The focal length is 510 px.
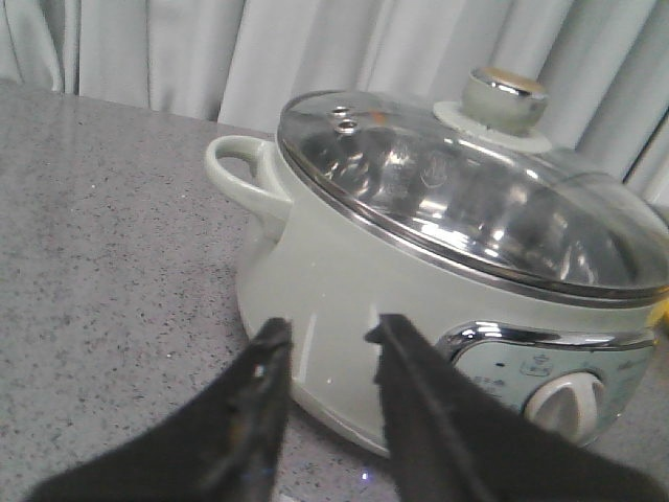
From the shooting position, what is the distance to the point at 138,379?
0.302m

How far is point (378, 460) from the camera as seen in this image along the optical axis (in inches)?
11.68

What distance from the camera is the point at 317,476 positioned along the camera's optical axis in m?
0.279

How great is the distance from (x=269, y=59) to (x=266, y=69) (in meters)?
0.013

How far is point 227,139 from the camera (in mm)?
293

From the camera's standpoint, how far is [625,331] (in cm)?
23.3

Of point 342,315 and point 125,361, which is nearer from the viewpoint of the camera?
point 342,315

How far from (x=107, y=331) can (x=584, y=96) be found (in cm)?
67.7

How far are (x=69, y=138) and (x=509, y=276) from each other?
47.6 cm

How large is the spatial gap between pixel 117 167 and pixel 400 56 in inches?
13.94

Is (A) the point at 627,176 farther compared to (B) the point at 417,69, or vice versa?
(A) the point at 627,176

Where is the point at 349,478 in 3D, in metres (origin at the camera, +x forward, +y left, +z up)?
(0.282, -0.008, -0.135)

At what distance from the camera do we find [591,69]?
707 mm

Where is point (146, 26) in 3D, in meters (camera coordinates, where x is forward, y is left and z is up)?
(0.587, 0.213, 0.230)

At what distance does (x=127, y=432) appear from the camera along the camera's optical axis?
271mm

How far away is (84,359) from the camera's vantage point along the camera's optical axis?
30.3 cm

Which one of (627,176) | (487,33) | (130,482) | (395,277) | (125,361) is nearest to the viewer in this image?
(130,482)

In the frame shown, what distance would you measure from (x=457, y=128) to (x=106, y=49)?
46.5 cm

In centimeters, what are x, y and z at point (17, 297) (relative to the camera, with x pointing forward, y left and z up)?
(32.9, 20.1, -4.3)

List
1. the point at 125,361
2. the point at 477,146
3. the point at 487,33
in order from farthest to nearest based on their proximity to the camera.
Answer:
the point at 487,33 → the point at 125,361 → the point at 477,146

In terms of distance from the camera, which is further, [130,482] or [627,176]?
[627,176]

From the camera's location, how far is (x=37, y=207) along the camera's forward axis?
0.415 m

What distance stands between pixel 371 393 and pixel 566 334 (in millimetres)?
93
